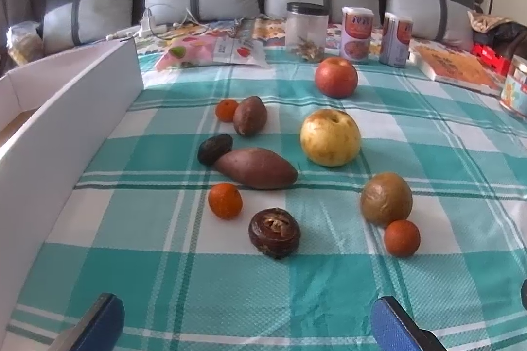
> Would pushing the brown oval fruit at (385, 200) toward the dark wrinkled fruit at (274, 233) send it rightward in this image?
No.
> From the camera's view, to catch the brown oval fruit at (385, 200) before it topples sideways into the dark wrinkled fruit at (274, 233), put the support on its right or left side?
Left.
